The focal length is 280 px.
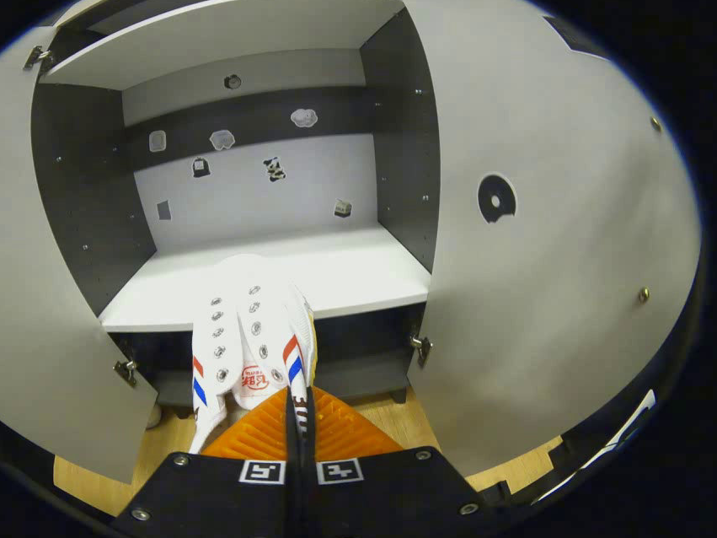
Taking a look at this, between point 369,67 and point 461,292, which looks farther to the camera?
point 369,67

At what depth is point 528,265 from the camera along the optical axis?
182mm

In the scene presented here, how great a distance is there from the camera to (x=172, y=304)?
12.46 inches

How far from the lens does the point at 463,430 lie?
10.97 inches

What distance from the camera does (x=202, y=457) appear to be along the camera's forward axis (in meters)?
0.057

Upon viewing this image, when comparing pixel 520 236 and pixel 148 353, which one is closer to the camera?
pixel 520 236

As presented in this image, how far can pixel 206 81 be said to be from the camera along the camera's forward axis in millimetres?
337

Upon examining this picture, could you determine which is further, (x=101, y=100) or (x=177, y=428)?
(x=177, y=428)

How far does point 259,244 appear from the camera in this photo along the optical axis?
49.8 centimetres

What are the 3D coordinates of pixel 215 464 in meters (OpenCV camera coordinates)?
(-0.040, 0.072, 0.055)

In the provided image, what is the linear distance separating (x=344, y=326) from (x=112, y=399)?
0.482 metres

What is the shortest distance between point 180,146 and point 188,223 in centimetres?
19.5

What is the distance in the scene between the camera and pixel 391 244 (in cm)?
48.7

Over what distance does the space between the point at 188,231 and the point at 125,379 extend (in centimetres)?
38.0

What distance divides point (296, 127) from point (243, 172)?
0.489 ft

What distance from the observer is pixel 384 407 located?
508 millimetres

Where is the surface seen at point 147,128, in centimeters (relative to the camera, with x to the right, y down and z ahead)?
(-40.2, -32.9, 34.4)
